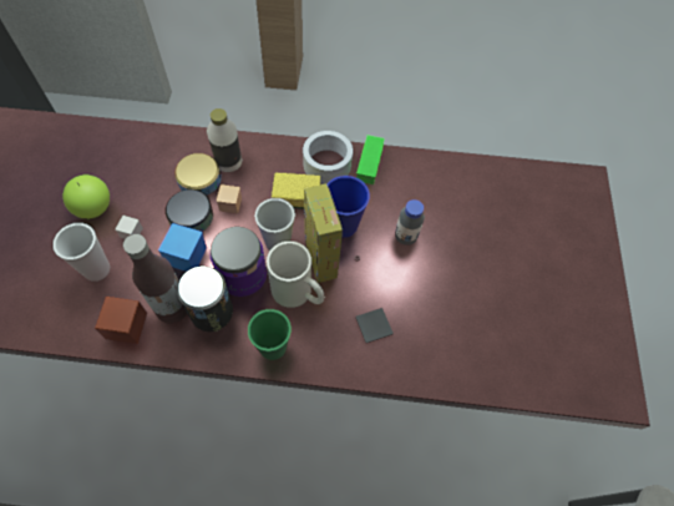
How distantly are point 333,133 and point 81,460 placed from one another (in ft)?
4.408

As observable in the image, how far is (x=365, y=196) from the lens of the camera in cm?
96.4

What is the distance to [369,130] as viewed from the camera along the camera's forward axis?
7.753 ft

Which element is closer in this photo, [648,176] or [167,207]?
[167,207]

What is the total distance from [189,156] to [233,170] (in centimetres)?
8.8

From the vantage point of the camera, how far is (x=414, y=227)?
38.00 inches

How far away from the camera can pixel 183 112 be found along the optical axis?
237.0cm

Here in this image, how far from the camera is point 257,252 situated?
886 mm

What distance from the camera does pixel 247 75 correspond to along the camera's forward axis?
97.89 inches

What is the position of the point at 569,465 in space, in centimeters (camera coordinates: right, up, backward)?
(73.1, -66.7, -176.5)

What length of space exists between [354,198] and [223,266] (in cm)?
27.8

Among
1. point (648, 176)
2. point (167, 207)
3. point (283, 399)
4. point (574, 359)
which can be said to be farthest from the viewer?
point (648, 176)

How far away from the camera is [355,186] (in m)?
0.977

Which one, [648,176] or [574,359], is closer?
[574,359]

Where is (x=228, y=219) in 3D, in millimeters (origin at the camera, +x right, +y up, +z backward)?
(-206, 63, -1032)

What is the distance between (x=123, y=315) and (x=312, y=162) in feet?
1.433

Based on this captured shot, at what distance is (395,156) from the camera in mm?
1117
